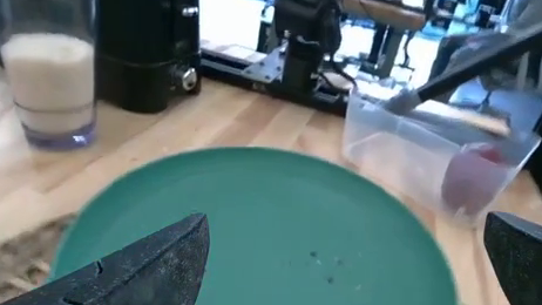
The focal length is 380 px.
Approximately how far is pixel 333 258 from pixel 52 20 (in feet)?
0.977

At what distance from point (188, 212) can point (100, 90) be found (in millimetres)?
252

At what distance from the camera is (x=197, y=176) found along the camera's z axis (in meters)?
0.338

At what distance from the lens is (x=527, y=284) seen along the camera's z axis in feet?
0.267

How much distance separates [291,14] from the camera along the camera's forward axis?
1.730 ft

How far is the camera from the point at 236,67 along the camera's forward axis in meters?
0.645

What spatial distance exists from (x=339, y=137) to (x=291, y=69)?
13.6 centimetres

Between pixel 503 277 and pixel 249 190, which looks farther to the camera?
pixel 249 190

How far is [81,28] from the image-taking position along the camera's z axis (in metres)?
0.350

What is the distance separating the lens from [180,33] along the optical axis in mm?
480

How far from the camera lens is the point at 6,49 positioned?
1.114 feet

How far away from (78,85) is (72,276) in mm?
340

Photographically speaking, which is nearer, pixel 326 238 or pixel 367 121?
pixel 326 238

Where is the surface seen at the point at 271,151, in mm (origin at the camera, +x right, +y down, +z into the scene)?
(2, 0, 364)

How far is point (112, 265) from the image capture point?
7.6 centimetres

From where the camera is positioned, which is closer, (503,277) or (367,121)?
(503,277)

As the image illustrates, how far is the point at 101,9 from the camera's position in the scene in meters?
0.435

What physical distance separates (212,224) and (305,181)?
95 mm

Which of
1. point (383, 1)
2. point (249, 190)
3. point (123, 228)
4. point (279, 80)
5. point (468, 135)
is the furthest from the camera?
point (383, 1)

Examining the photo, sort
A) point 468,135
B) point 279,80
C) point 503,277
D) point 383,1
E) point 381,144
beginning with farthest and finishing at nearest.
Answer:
point 383,1
point 279,80
point 468,135
point 381,144
point 503,277

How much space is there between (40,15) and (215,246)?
231 millimetres

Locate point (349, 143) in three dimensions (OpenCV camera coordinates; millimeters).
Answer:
(95, -11, 455)

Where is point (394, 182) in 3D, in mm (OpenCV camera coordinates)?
(143, 34, 424)
